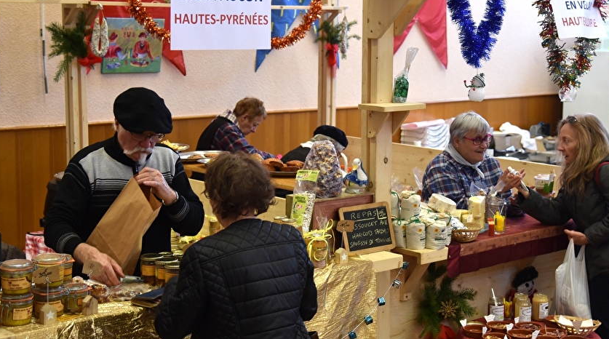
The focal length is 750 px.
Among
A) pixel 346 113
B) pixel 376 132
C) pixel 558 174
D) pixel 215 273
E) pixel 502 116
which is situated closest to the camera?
pixel 215 273

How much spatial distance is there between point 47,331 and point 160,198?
0.67 meters

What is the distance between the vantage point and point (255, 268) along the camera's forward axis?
2.27 meters

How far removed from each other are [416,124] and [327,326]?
19.8 feet

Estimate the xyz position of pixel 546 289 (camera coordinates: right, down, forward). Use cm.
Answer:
(148, 74, 459)

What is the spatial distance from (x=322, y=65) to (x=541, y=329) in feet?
14.2

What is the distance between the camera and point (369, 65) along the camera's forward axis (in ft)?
12.1

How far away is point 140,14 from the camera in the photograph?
18.8 feet

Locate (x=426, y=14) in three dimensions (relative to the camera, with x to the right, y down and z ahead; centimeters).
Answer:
(154, -198, 956)

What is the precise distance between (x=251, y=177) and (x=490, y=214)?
2.17 metres

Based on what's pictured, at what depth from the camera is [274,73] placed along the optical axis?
8.42 meters

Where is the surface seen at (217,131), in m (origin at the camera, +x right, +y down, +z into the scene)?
(-0.71, -0.31, 6.06)

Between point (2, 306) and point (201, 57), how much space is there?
560 cm

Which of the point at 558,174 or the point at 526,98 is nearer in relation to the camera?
the point at 558,174

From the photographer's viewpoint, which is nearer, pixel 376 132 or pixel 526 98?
pixel 376 132

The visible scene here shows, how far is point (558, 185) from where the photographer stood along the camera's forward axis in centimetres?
471

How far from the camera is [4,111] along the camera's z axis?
650cm

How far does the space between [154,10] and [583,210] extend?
15.4 feet

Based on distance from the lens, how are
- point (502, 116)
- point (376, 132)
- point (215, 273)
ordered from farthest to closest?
point (502, 116) → point (376, 132) → point (215, 273)

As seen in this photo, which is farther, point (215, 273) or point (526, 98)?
point (526, 98)

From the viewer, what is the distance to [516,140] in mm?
9878

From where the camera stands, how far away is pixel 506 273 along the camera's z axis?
4.34m

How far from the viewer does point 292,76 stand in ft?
28.2
